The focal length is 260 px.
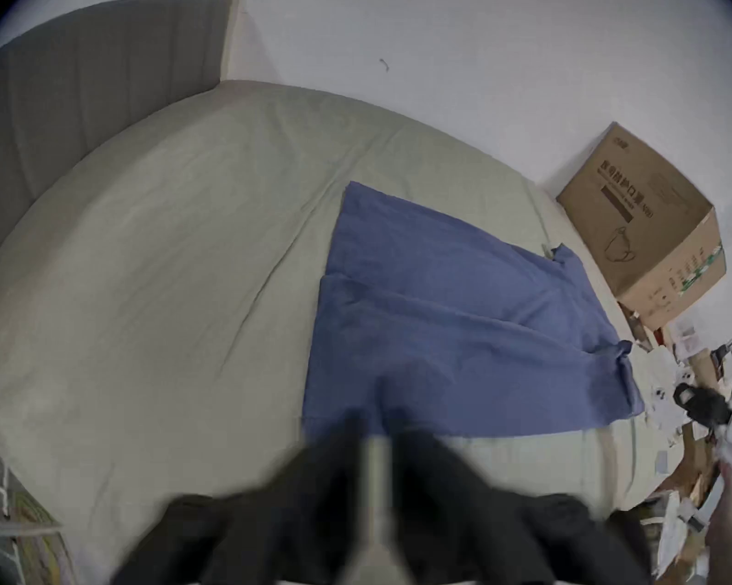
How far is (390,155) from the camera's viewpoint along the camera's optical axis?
0.52m

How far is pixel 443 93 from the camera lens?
737 millimetres

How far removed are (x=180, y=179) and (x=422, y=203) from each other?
395 mm

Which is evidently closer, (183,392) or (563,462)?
(183,392)

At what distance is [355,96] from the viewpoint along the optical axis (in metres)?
0.78

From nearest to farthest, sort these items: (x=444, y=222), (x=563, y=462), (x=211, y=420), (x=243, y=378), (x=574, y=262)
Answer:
(x=211, y=420)
(x=243, y=378)
(x=563, y=462)
(x=444, y=222)
(x=574, y=262)

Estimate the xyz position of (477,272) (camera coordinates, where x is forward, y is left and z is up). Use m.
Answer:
(0.367, -0.165, 0.031)

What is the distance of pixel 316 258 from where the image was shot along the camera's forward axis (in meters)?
0.29

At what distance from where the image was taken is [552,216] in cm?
73.4

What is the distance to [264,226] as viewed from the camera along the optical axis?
0.29 m

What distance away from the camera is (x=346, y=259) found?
298 mm

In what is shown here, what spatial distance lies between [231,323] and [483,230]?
43.3cm

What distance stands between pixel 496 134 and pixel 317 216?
3.010 ft

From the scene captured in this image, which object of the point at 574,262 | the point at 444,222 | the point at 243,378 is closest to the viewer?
the point at 243,378

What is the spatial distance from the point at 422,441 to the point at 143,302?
26.5 centimetres

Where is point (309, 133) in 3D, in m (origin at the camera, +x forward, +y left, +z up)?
(0.486, 0.122, 0.341)

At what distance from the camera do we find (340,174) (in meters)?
0.41

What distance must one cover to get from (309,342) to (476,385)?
18.1 cm

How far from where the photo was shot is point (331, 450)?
0.250 feet

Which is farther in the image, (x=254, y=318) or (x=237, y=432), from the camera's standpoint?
(x=254, y=318)

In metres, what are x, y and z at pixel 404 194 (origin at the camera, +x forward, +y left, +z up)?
(0.431, -0.066, 0.170)

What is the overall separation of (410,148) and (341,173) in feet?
0.95

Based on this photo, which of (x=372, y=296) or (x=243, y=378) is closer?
(x=243, y=378)
